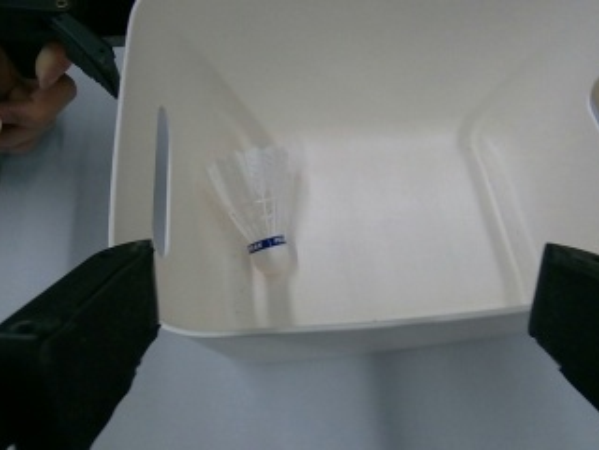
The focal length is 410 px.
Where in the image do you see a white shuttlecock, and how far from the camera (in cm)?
(259,207), 27.4 cm

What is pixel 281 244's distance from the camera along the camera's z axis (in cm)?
28.1

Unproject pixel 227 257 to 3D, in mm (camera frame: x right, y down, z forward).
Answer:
(-49, 23, 280)

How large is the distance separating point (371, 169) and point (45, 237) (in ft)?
0.820

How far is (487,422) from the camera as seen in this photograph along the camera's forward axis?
0.253 metres

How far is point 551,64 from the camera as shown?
0.262 metres

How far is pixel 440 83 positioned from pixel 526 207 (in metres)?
0.112

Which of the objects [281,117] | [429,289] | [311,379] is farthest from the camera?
[281,117]

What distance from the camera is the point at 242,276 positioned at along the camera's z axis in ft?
0.930

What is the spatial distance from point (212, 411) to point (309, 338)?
0.460 feet

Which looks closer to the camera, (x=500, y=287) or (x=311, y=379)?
(x=311, y=379)

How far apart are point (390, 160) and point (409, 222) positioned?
0.054 metres

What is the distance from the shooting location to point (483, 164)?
0.322 metres

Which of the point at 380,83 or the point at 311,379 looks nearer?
the point at 311,379

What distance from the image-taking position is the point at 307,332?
0.430 ft

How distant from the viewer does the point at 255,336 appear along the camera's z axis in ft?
0.438

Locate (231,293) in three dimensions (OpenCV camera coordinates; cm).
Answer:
(-4.6, 4.6, 27.5)

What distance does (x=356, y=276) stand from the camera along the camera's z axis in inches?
11.34
